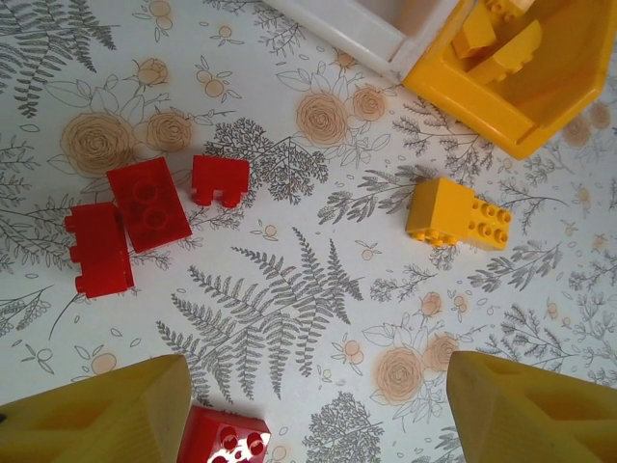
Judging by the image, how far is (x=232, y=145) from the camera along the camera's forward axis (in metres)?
0.251

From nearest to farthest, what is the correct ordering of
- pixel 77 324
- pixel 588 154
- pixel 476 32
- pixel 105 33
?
pixel 77 324 < pixel 105 33 < pixel 476 32 < pixel 588 154

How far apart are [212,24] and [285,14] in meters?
0.051

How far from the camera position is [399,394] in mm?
272

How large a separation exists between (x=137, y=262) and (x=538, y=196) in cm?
33.2

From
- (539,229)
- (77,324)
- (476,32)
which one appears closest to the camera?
(77,324)

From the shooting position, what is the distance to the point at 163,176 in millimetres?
214

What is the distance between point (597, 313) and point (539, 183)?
0.436 feet

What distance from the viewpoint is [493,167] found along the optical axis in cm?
32.1

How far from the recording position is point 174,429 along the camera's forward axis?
0.085 meters

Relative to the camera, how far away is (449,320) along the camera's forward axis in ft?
0.957

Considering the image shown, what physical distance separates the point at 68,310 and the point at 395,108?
26.2cm

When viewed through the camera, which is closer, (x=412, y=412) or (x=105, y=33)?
(x=105, y=33)

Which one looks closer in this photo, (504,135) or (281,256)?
(281,256)

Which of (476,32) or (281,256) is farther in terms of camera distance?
(476,32)

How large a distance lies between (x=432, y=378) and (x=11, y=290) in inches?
10.97

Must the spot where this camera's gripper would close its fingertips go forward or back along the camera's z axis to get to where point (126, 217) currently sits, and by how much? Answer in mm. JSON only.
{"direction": "forward", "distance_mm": 111}

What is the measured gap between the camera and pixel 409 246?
0.287m

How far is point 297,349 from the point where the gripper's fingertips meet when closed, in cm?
16.4

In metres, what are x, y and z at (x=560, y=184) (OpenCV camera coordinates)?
(0.231, -0.044, 0.345)

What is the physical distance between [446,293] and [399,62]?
0.175 meters

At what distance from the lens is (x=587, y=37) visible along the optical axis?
0.920ft

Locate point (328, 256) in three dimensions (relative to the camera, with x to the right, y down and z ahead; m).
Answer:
(0.012, 0.017, 0.265)

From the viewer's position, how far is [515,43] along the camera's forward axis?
0.294 meters

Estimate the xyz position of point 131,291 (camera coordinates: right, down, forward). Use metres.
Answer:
(-0.107, 0.036, 0.223)

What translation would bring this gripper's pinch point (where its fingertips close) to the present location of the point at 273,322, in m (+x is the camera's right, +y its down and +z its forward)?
(-0.027, 0.025, 0.154)

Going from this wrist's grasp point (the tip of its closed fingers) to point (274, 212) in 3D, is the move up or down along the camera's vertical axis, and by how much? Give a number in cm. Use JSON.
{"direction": "up", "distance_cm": 4.8}
